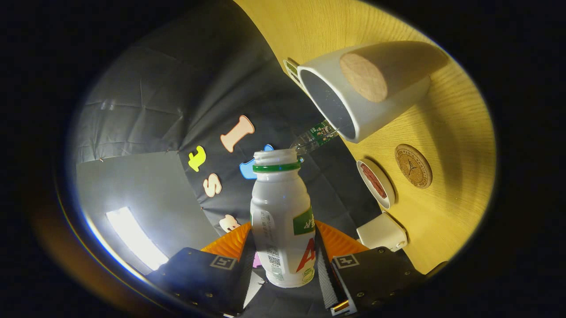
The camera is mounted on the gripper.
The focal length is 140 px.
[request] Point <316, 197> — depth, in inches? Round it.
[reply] 30in
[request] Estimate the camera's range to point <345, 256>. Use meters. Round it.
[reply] 0.06m
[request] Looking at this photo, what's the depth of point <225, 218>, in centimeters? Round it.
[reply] 101cm
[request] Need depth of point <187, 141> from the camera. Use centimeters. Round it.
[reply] 110cm
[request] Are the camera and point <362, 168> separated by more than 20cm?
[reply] yes
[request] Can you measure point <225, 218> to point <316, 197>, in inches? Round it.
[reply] 30in
